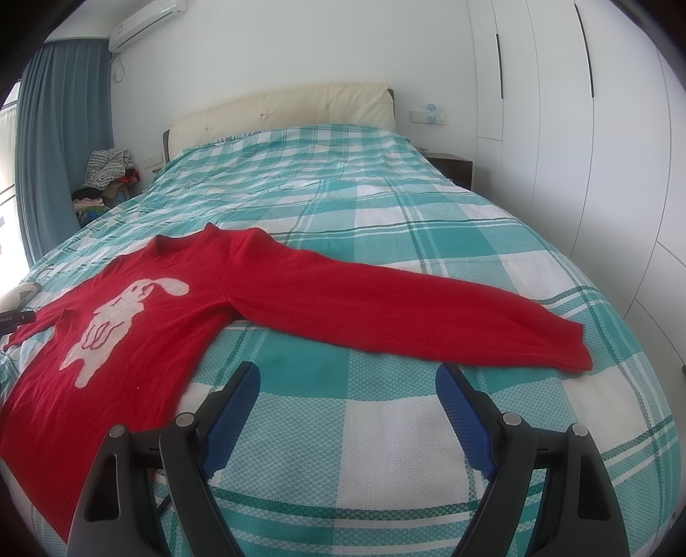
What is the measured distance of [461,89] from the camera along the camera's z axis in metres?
1.283

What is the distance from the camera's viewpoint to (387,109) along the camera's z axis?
1.288 metres

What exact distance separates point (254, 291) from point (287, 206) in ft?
0.947

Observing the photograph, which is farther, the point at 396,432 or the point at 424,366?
the point at 424,366

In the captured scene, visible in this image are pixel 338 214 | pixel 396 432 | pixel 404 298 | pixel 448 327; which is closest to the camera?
pixel 396 432

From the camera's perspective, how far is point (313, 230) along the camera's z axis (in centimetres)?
37.3

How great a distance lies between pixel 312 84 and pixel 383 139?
710mm

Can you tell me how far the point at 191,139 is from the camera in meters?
1.345

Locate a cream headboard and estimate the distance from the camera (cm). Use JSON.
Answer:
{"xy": [283, 107], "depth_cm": 127.5}

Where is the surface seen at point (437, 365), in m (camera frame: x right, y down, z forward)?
(0.064, 0.050, 0.174)

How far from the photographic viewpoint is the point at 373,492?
0.106 m

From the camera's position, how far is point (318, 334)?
0.207m

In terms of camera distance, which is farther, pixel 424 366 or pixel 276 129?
pixel 276 129

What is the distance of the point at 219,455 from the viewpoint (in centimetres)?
6.2

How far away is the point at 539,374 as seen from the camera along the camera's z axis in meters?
0.148

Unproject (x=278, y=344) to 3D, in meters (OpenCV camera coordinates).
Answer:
(-0.054, 0.039, 0.203)

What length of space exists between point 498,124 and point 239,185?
4.922ft

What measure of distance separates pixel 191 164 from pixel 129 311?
4.771ft
